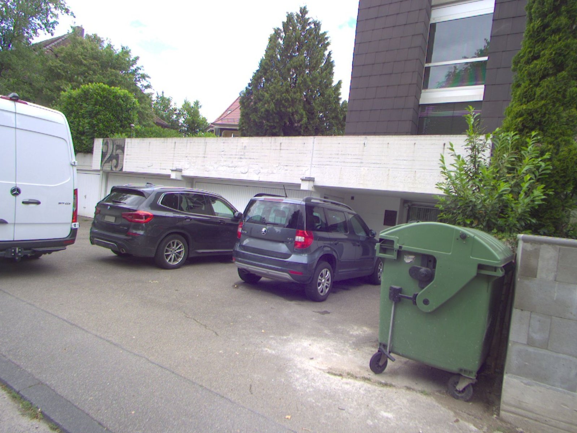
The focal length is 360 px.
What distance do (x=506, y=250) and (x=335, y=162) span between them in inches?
260

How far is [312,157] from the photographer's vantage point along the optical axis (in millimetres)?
9972

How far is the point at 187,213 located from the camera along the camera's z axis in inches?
300

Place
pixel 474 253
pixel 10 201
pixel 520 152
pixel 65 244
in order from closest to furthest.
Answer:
1. pixel 474 253
2. pixel 520 152
3. pixel 10 201
4. pixel 65 244

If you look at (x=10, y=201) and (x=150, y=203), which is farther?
(x=150, y=203)

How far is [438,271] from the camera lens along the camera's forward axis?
292 cm

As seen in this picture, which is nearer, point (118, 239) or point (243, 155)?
point (118, 239)

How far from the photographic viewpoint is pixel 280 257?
5755mm

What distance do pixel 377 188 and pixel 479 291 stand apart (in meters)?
6.27

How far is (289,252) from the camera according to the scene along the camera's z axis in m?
5.67

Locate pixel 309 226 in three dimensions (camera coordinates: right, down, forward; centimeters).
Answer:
(35, 15, 575)

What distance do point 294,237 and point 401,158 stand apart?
434 cm

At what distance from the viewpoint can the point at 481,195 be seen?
4521mm

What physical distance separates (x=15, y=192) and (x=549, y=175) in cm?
722

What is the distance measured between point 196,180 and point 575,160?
37.3 feet

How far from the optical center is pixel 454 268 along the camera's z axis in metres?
2.86

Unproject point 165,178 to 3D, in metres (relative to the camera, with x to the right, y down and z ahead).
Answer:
(-4.83, -1.43, 14.15)

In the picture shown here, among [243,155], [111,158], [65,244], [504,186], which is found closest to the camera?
[504,186]

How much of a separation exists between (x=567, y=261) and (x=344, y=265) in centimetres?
426

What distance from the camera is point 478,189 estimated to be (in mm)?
4745

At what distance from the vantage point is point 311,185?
32.2ft

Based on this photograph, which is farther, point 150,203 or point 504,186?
point 150,203

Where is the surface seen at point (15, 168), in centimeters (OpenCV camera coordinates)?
(-404, -68, 538)
